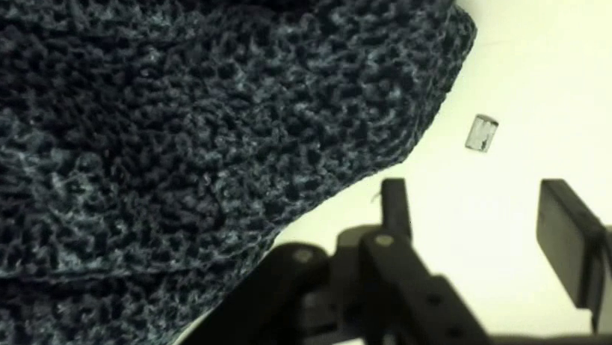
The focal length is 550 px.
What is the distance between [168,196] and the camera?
336mm

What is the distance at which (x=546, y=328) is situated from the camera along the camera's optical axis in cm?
44.7

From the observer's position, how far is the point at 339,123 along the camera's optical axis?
0.312 m

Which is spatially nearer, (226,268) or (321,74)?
(321,74)

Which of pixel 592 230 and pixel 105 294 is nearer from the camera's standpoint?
pixel 592 230

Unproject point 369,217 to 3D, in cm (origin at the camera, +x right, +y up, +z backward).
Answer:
(5.0, -3.5, -42.7)

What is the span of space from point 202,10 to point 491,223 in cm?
26.1

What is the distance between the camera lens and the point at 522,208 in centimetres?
40.8

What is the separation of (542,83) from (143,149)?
269 millimetres

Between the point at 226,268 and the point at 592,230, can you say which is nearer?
the point at 592,230

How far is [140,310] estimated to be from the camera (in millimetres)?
343

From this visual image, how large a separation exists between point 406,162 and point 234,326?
319 millimetres

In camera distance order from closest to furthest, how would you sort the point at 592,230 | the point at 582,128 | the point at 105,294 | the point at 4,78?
1. the point at 592,230
2. the point at 4,78
3. the point at 105,294
4. the point at 582,128

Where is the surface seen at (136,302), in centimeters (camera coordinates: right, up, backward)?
(-9.8, -7.5, -33.9)

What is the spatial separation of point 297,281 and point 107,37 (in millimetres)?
273

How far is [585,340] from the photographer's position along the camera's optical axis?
0.092 meters

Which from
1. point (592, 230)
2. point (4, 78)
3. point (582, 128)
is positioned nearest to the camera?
point (592, 230)

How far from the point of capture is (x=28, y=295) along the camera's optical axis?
312mm

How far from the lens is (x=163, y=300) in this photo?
1.130 ft

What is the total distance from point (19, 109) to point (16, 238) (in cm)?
6.4

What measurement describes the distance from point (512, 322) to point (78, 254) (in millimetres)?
335

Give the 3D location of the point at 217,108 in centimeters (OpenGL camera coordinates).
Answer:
(-5.3, 3.9, -34.0)

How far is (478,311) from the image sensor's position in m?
0.448
